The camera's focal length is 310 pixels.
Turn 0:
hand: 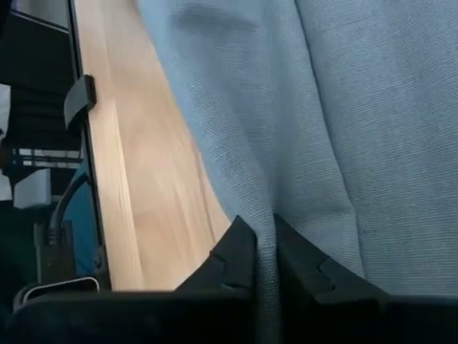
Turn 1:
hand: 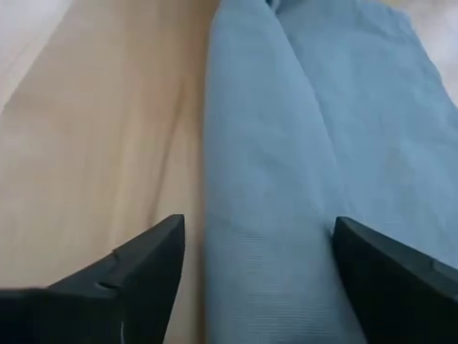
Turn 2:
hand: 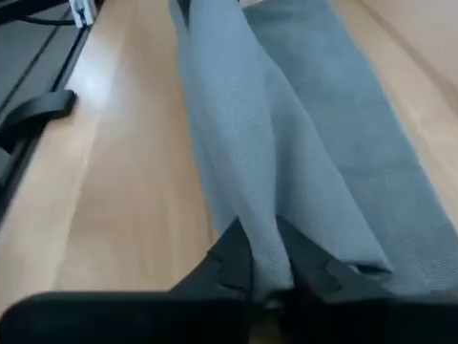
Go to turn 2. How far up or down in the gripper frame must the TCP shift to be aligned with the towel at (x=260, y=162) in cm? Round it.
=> 2 cm up
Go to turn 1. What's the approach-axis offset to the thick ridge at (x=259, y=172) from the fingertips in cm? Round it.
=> 1 cm
